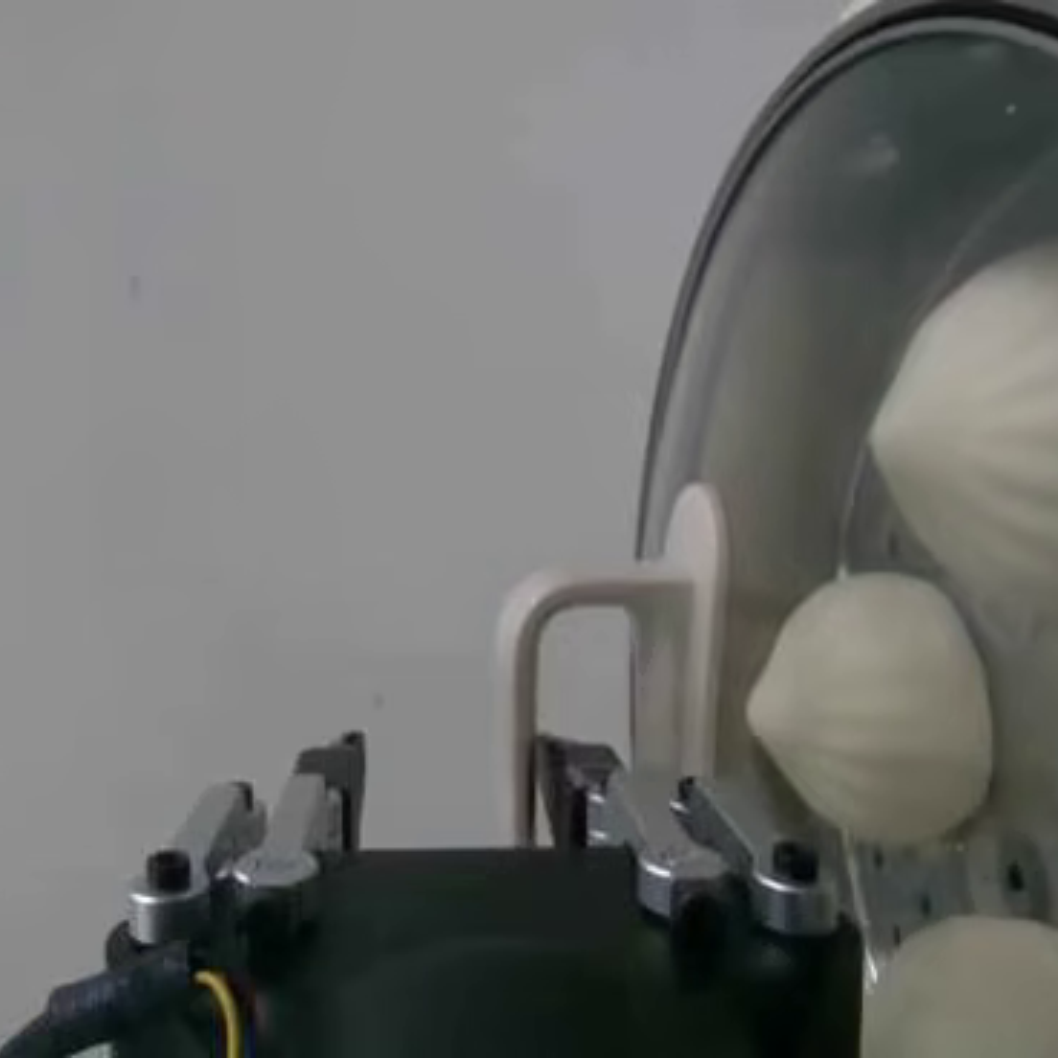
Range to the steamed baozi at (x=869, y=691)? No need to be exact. 26cm
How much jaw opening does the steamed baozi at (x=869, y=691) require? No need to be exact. 6cm
